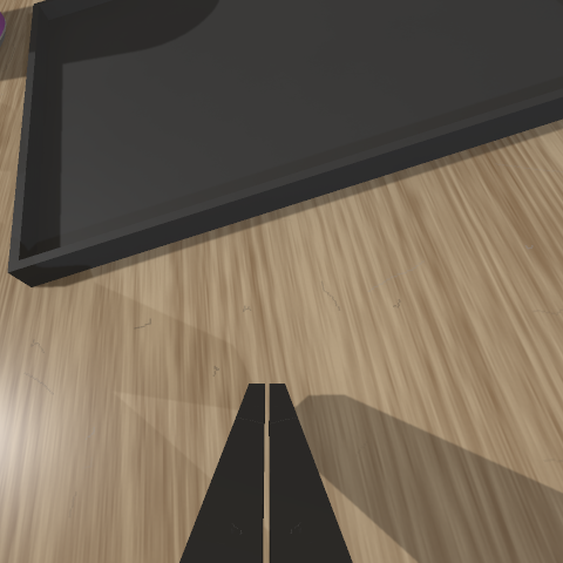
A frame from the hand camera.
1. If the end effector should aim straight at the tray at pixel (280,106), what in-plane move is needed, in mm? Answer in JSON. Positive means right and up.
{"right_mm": 6, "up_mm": 89}
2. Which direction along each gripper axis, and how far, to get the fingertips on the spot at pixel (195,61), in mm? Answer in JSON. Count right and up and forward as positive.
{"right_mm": -33, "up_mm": 115, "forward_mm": 106}
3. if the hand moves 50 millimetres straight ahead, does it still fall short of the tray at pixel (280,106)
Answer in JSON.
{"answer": true}
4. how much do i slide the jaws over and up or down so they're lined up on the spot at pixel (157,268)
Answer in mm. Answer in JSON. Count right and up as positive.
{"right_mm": -37, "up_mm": 28}
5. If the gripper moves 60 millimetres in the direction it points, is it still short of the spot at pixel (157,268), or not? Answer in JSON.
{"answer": false}
